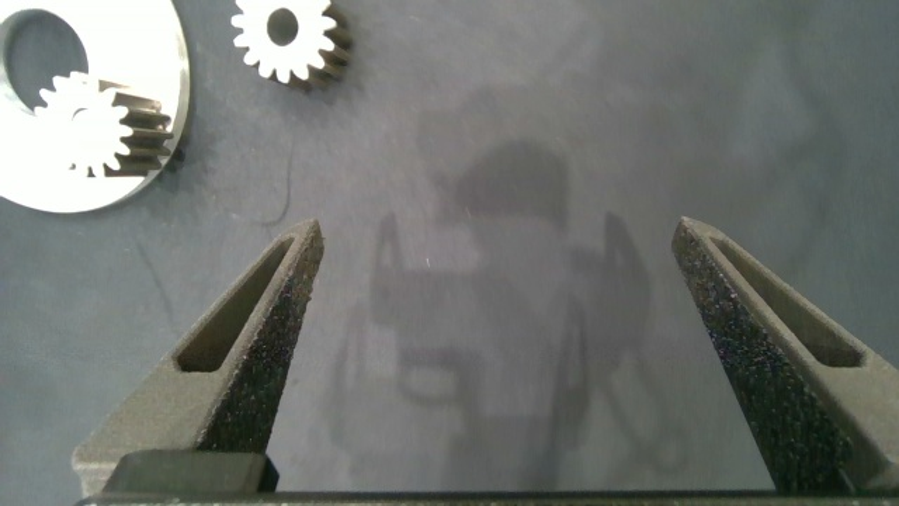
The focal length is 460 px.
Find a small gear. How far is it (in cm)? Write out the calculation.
Position in the image: (295, 35)
Opposite edges: (235, 43), (350, 43)
Size in the image = 350 − 235 = 115 px
Physical size ≈ 4.7 cm
Depth = focal length × physical size / size in the image = 460 × 4.7 / 115 = 18.8 cm
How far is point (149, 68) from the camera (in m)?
0.21
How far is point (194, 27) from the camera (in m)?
0.21
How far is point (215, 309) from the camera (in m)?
0.09
